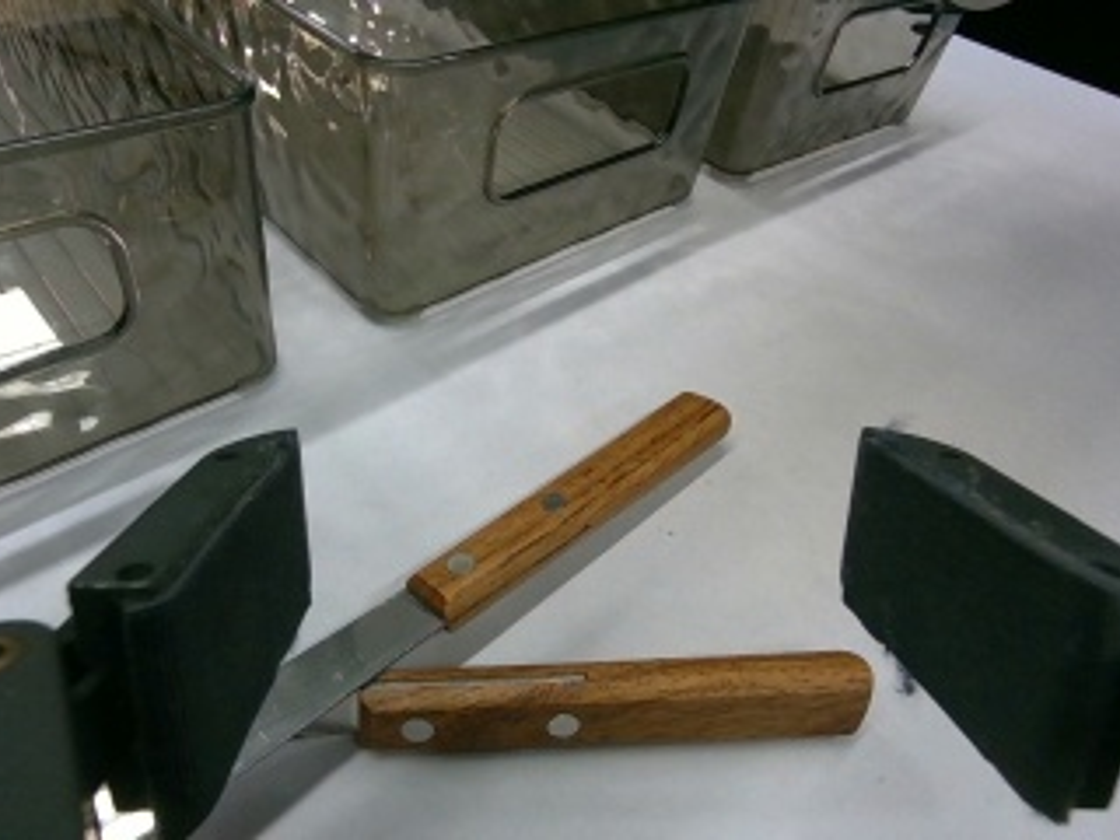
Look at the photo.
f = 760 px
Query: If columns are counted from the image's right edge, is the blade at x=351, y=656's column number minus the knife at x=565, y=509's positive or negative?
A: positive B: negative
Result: A
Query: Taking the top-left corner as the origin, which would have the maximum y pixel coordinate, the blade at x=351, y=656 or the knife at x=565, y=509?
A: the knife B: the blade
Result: B
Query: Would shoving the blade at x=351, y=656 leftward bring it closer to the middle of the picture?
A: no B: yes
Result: A
